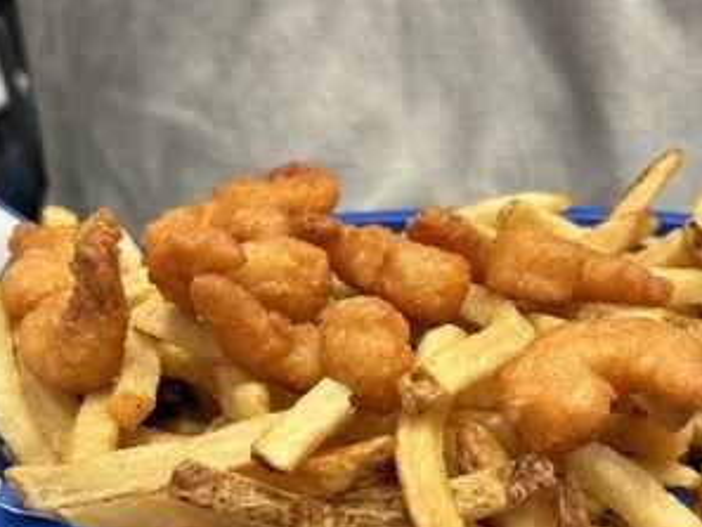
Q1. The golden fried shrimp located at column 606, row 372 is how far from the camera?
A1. 0.317 m

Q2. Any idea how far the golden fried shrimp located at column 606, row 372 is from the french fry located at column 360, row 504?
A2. 0.067 m

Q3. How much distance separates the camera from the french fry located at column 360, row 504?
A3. 0.312 m

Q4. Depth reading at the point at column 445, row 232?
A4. 0.363 m

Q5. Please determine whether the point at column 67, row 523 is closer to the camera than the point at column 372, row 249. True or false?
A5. true

